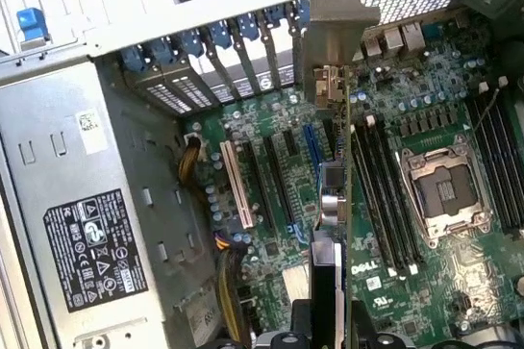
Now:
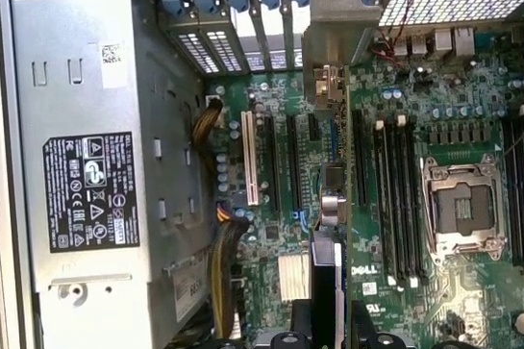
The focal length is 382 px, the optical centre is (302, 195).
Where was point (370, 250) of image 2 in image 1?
[367, 247]
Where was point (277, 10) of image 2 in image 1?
[231, 48]
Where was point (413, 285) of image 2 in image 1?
[414, 271]
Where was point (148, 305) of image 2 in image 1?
[167, 342]
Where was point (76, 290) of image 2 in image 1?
[99, 342]
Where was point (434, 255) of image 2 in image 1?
[427, 239]
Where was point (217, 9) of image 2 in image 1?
[176, 58]
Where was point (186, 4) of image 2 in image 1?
[147, 60]
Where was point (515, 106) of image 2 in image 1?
[475, 85]
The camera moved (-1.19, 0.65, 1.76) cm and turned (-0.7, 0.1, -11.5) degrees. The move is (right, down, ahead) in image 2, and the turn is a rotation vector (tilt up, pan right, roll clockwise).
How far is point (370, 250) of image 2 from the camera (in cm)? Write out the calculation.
In image 1: (367, 247)
Lens distortion: small
With the camera's turn undone = (367, 247) rotated by (0.7, -0.1, 11.5) degrees = (355, 254)
Disparity in x = 355 - 370 = -15 px
Pixels from centre = 355 - 302 = 53 px
Depth = (focal length · move right - pixels from centre · move ahead) / disparity = (382 · (-1.19) - 53 · 1.76) / (-15) = (-454.58 - 93.28) / (-15) = -547.86 / (-15) = 36.5 cm
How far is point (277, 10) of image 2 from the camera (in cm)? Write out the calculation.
In image 1: (231, 48)
Lens distortion: small
With the camera's turn undone = (231, 48) rotated by (0.7, -0.1, 11.5) degrees = (261, 31)
Disparity in y = 31 - 10 = 21 px
Pixels from centre = 31 - 195 = -164 px
Depth = (focal length · move down - pixels from centre · move ahead) / disparity = (382 · 0.65 - (-164) · 1.76) / 21 = (248.3 - (-288.64)) / 21 = 536.94 / 21 = 25.6 cm
